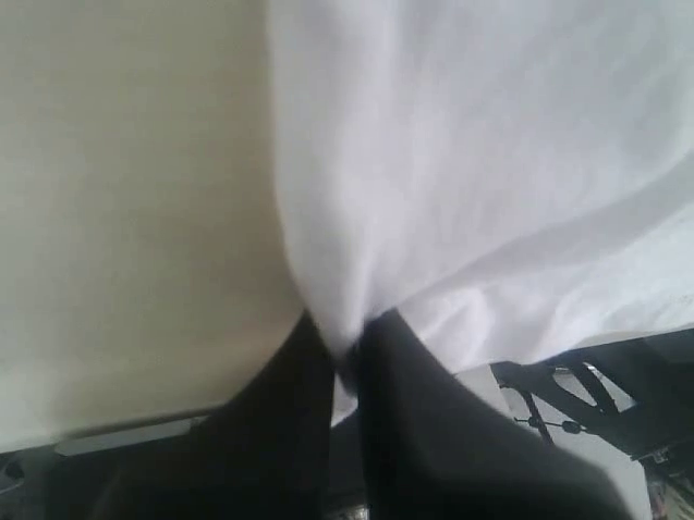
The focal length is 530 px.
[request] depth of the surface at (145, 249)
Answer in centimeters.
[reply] 9.2 cm
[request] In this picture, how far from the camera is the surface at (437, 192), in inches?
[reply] 4.0 in
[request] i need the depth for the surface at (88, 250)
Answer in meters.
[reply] 0.088 m
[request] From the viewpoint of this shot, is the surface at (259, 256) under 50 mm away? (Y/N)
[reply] N
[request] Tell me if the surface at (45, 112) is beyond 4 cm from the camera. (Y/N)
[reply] Y
